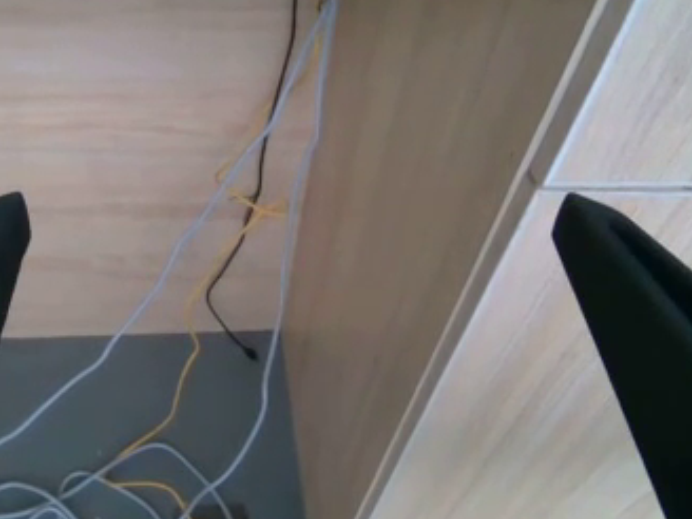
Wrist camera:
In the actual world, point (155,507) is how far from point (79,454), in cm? 15.6 cm
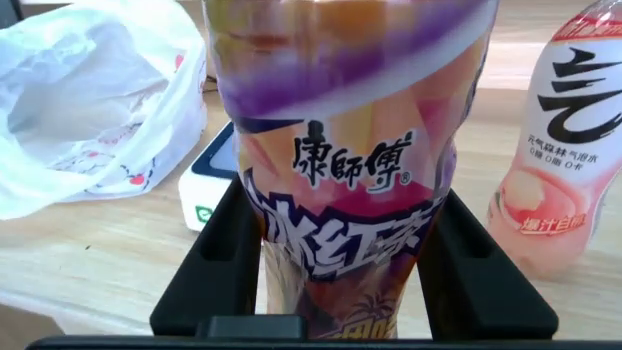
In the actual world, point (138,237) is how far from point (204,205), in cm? 10.3 cm
